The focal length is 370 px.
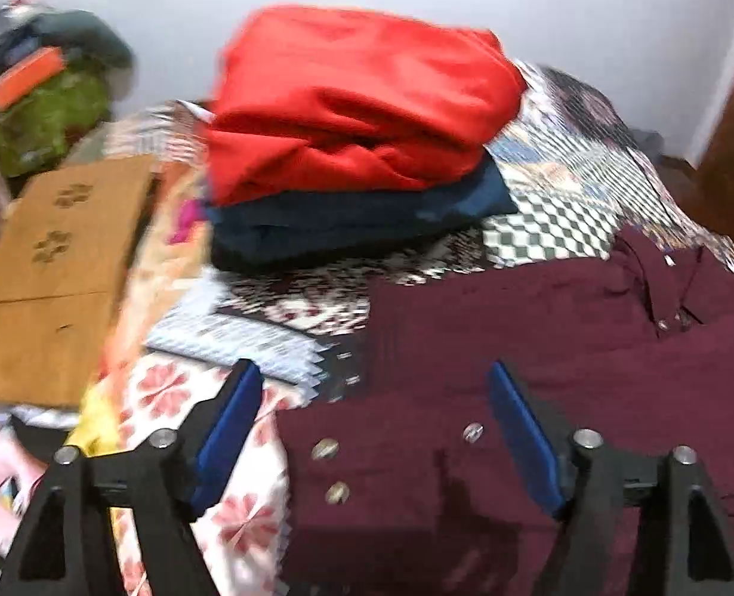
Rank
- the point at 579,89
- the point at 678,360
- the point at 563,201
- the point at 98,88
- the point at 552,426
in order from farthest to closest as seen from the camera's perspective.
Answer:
the point at 98,88
the point at 579,89
the point at 563,201
the point at 678,360
the point at 552,426

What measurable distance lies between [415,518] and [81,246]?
57.9 centimetres

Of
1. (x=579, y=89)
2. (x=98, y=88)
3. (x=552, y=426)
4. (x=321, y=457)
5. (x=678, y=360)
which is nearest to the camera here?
(x=552, y=426)

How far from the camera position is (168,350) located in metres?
0.243

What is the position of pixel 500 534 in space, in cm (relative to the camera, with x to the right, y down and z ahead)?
(7.2, 13.2, 16.2)

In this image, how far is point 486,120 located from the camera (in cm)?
21.5

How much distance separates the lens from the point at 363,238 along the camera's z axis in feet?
0.916

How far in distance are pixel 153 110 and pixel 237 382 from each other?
94.4 cm

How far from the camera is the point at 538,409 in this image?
85 millimetres

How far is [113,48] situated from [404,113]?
144.6 centimetres

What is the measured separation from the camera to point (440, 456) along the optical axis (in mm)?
198

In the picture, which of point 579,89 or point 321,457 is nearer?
point 321,457

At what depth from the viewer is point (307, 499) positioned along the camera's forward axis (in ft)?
0.613

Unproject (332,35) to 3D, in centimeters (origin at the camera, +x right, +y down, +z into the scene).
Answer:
(-2.9, -20.8, 23.7)

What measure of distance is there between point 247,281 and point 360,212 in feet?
0.413

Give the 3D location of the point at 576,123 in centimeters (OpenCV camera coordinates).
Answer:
(40.1, -32.7, 55.9)

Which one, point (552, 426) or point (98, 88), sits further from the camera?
point (98, 88)

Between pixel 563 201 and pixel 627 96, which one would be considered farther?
pixel 627 96

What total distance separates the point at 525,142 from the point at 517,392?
1.729 ft

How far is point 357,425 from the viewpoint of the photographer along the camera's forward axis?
8.29 inches

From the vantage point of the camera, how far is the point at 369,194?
0.778ft

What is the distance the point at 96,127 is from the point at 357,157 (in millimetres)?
1507

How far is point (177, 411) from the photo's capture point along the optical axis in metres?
0.219
